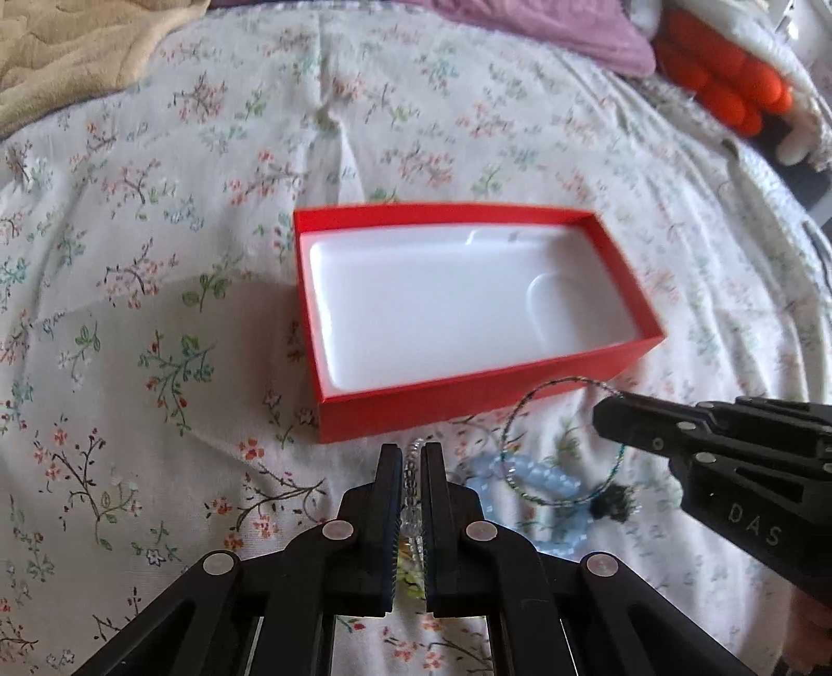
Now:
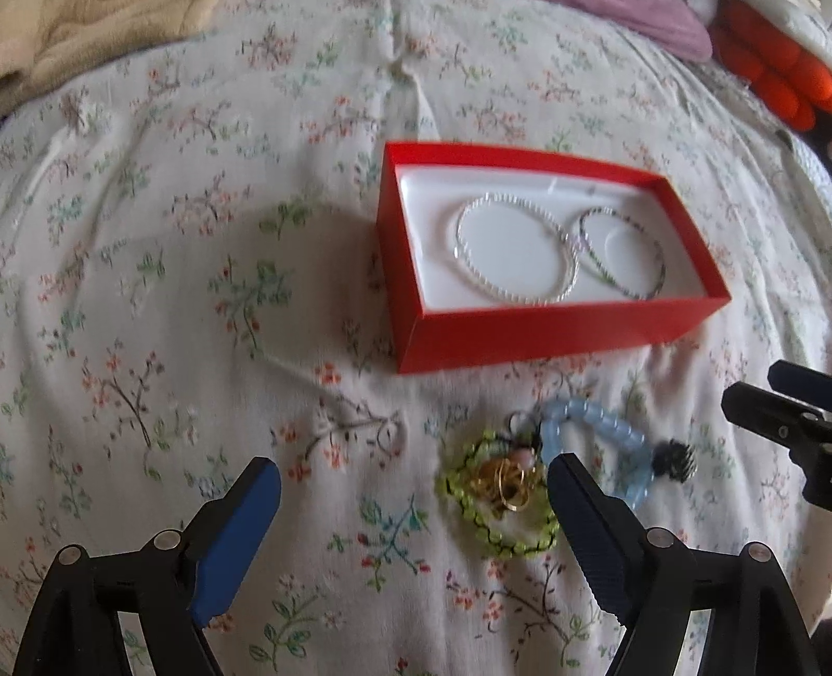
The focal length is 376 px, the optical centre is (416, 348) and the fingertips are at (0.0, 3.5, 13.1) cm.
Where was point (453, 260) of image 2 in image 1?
[363, 331]
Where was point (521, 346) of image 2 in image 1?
[440, 409]
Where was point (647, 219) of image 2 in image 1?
[575, 259]
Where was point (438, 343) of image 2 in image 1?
[348, 418]
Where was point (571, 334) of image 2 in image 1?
[488, 394]
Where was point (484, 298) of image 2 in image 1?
[395, 368]
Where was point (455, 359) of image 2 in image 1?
[375, 426]
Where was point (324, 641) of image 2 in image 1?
out of view
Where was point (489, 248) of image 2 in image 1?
[401, 312]
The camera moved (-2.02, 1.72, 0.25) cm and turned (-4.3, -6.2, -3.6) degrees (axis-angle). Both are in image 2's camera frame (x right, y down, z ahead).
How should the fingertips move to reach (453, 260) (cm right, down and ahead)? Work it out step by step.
Match in image 1: (363, 331)
Lens distortion: small
Corrected for the turn = (363, 331) rotated by (4.3, 6.2, 3.6) degrees = (406, 301)
Parallax in x = 406 − 453 = -47 px
Pixels from centre = 406 − 416 = -10 px
Depth = (focal length × move right − pixels from centre × move ahead) / parallax = (376 × (-2.02) − (-10) × 0.25) / (-47) = (-759.52 − (-2.5)) / (-47) = -757.02 / (-47) = 16.1 cm
Right of the camera = (x − centre x) × depth / focal length = (453 − 416) × 16.1 / 376 = 1.6 cm
Down from the camera = (y − centre y) × depth / focal length = (260 − 348) × 16.1 / 376 = -3.8 cm
Offset = (right, down, depth) − fingertips = (1.6, -3.8, 16.1) − (0.0, 3.5, 13.1) = (1.6, -7.3, 3.0) cm
Would closing now pinch that exact spot? no
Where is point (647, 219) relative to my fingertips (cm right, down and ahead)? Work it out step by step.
Match in image 1: (575, 259)
Lens distortion: too large to triangulate
Depth by eye ≈ 19.0 cm
Right of the camera ≈ 14.2 cm
Down from the camera ≈ -7.9 cm
Offset = (right, down, depth) − fingertips = (14.2, -7.9, 19.0) − (0.0, 3.5, 13.1) = (14.2, -11.4, 5.9) cm
Would closing now pinch that exact spot? no
